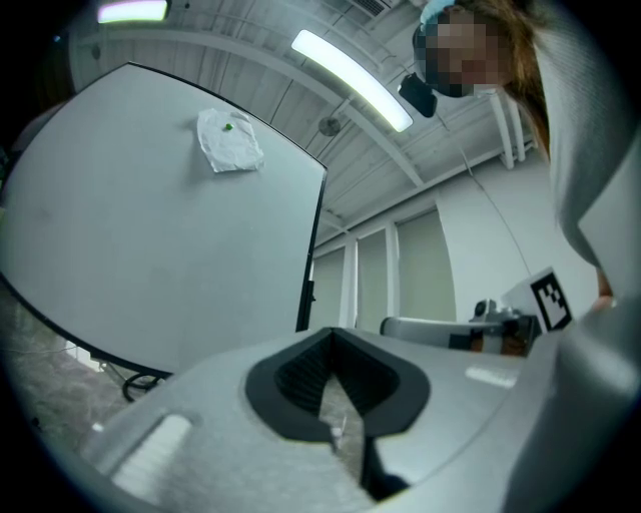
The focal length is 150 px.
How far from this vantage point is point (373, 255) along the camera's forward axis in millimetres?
2425

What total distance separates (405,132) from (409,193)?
2.638 feet

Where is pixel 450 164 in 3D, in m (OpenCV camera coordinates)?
(1.560, -1.096, 1.381)

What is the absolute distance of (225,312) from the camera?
306 mm

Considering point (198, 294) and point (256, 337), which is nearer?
point (198, 294)

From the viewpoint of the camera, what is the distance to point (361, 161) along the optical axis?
1699mm

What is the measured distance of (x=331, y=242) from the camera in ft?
11.092

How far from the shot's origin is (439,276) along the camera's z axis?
1511 mm

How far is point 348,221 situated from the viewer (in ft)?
9.213

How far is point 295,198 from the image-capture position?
519mm

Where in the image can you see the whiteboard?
[150, 221]

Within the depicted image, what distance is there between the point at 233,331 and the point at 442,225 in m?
2.241

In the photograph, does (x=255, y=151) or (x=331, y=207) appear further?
(x=331, y=207)

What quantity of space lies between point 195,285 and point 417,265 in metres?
2.128

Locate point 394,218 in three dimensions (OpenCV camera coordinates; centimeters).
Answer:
(108.1, -53.1, 217.8)

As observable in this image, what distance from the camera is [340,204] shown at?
253.6 cm

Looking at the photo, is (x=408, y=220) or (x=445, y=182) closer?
(x=445, y=182)

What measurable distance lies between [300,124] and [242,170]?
1.465 m
